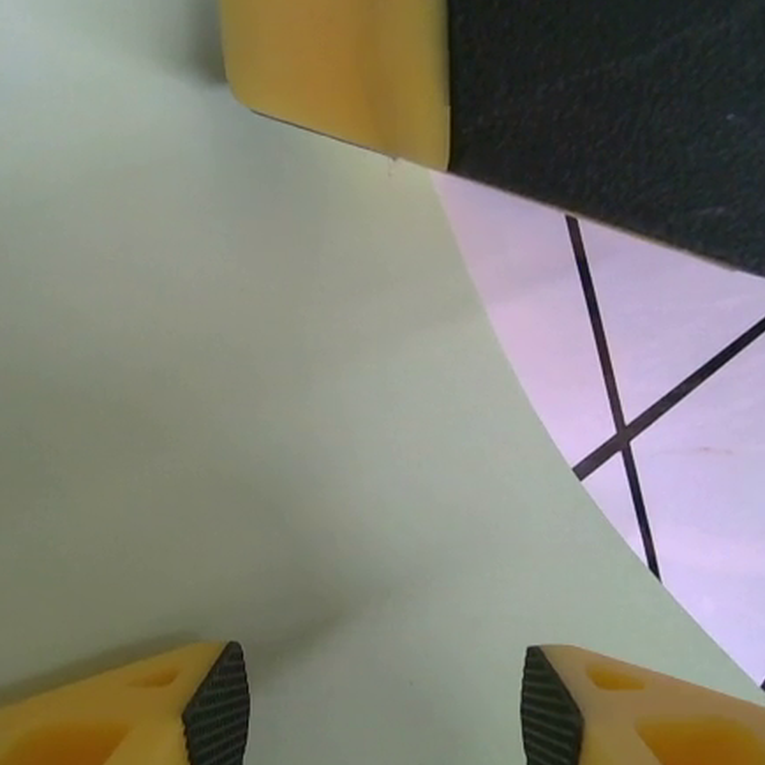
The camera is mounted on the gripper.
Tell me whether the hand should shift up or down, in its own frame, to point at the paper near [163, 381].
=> up
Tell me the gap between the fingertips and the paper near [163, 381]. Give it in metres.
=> about 0.049 meters
